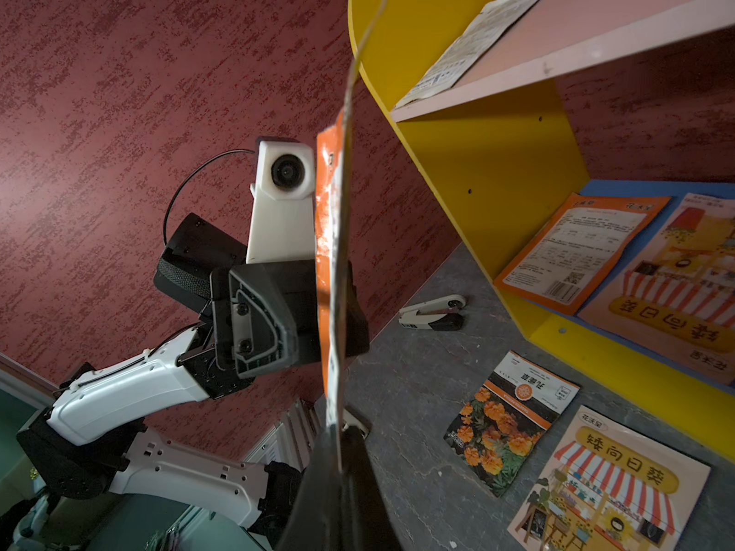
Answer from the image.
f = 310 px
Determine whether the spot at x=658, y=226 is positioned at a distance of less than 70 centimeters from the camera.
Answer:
yes
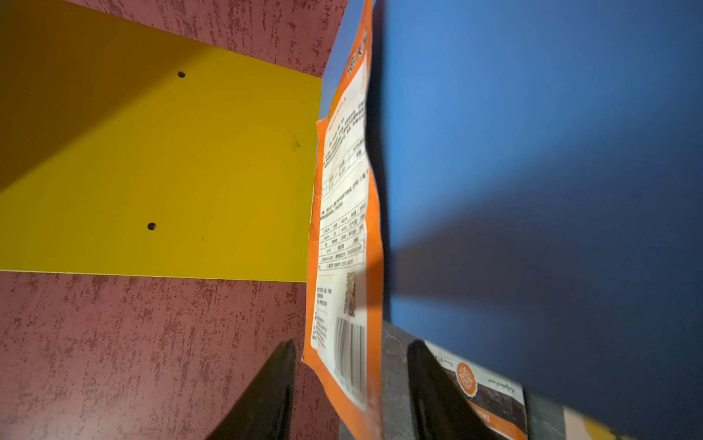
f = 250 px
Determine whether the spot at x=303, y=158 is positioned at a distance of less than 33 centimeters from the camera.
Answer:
yes
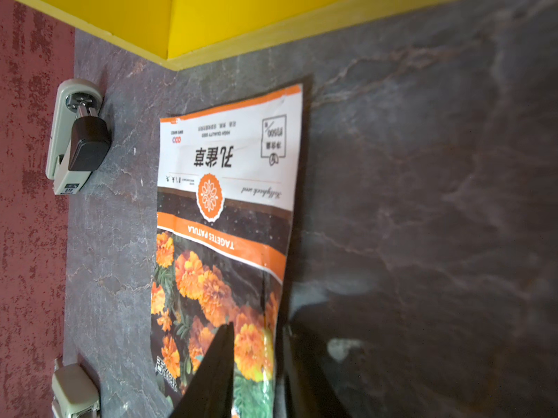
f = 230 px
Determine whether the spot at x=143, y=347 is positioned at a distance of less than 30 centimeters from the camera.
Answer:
yes
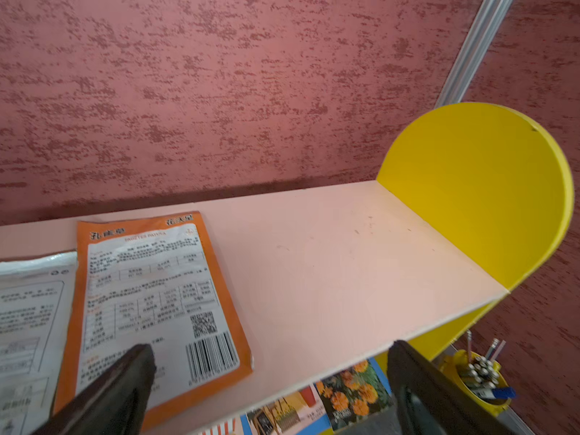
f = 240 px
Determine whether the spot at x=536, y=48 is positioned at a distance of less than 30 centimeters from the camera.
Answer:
no
